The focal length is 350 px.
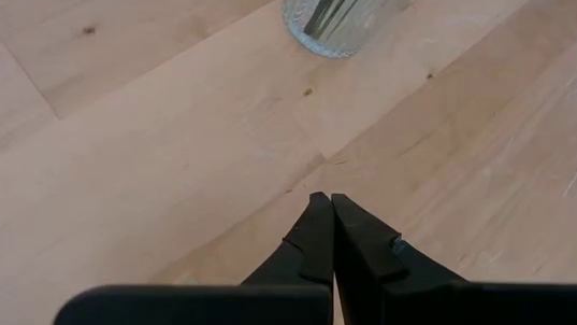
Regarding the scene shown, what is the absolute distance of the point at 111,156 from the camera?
17.3 centimetres

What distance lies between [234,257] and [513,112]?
0.708 ft

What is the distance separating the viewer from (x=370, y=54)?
221mm

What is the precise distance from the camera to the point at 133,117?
0.18m

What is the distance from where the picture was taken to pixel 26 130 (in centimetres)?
16.6

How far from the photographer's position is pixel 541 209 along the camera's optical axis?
23.6 centimetres

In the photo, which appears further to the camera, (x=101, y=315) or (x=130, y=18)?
(x=130, y=18)

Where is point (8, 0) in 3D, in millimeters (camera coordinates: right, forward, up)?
(-139, 172, 80)

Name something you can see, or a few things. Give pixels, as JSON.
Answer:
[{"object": "clear glass vase", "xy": [351, 5]}]

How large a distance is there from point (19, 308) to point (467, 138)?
0.26 m

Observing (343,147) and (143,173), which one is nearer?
(143,173)

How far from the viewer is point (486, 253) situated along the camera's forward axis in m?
0.22

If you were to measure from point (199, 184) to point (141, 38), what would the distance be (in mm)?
85

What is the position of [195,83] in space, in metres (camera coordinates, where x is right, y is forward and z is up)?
(-0.051, 0.189, 0.043)

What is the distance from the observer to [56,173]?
166 mm

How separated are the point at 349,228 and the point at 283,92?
0.14m

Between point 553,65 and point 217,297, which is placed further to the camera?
point 553,65

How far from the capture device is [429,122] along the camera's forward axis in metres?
0.22
